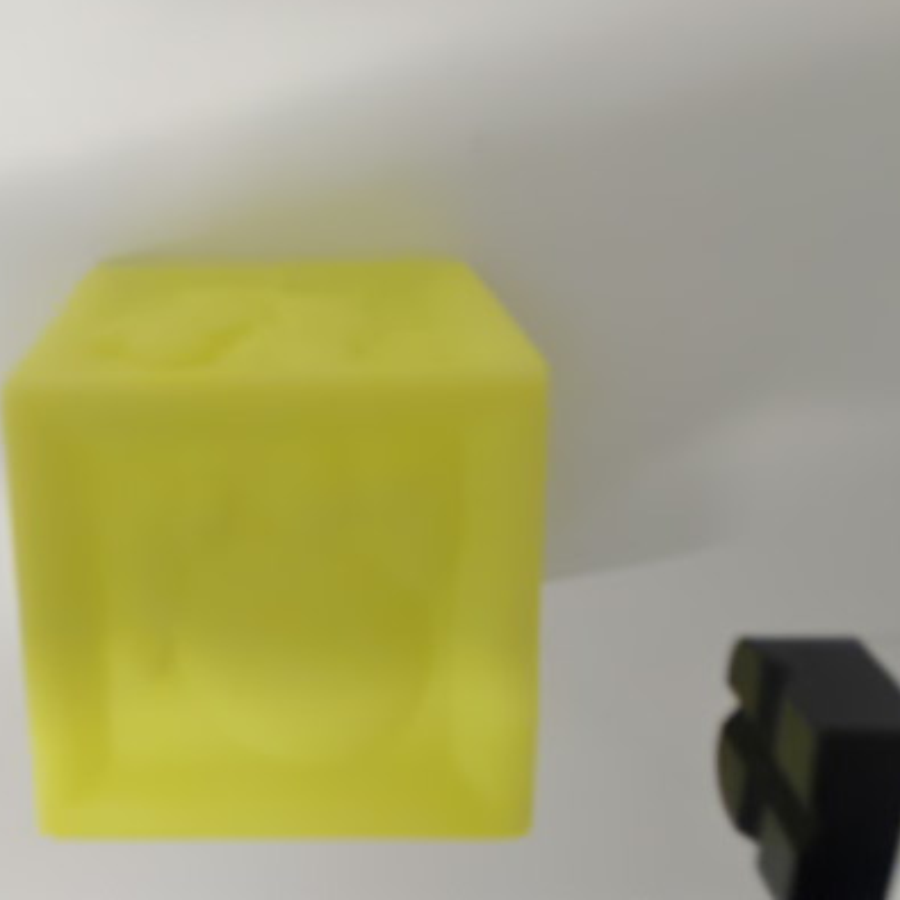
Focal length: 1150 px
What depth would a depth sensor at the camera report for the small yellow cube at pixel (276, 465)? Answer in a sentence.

In this image, the depth of the small yellow cube at pixel (276, 465) is roughly 4.5 in.

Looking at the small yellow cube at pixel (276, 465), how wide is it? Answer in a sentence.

The width across the small yellow cube at pixel (276, 465) works out to 2.1 in.

